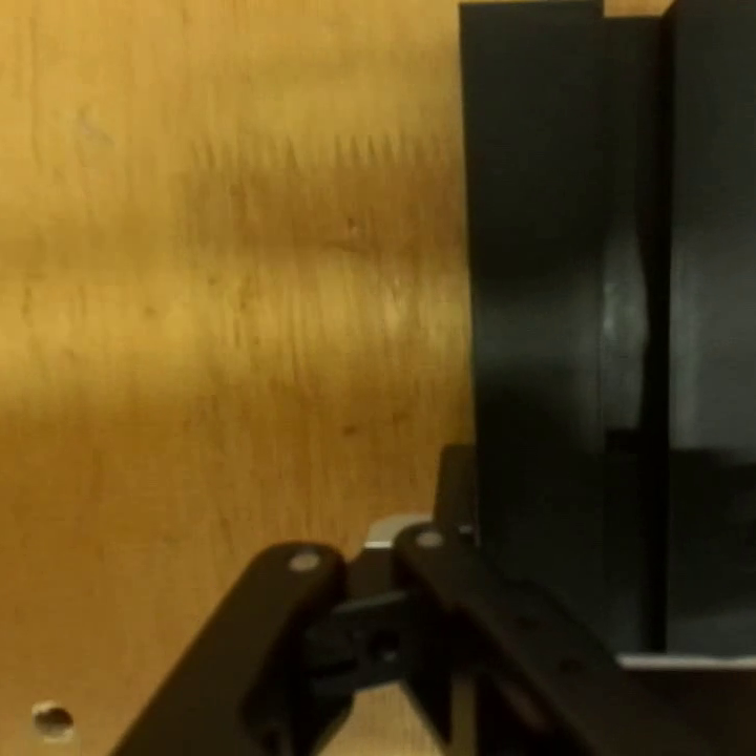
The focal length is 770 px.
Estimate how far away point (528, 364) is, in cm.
13.9
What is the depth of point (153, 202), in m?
0.156
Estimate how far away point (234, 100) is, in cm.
15.2
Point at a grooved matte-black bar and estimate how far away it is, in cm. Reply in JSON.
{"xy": [533, 50], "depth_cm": 13.0}
